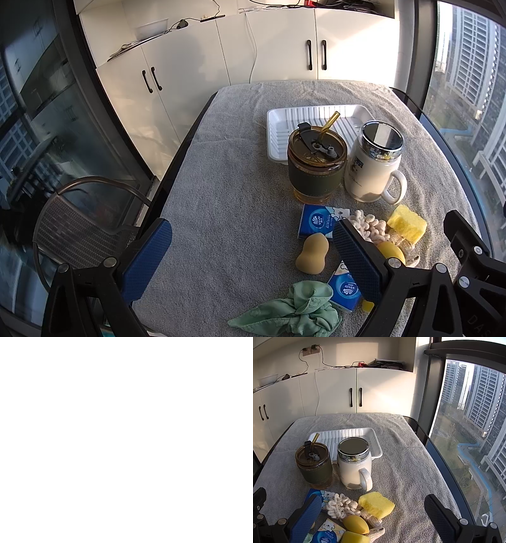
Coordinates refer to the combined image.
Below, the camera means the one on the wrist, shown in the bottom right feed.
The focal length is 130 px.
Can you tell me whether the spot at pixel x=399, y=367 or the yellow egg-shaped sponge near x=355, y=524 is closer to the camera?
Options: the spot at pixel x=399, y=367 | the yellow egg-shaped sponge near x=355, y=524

the yellow egg-shaped sponge near x=355, y=524

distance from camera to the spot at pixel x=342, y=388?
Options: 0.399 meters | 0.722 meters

0.722 meters

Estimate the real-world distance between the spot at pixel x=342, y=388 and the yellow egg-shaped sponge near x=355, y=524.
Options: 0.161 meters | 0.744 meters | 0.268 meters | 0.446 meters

0.744 meters

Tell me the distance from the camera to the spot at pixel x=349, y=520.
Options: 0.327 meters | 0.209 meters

0.209 meters

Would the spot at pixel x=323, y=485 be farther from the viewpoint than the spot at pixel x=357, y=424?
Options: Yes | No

No

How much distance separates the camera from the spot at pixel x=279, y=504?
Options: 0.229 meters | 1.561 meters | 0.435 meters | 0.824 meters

0.229 meters

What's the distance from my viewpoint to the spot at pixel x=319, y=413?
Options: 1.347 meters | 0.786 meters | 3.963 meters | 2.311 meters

0.786 meters

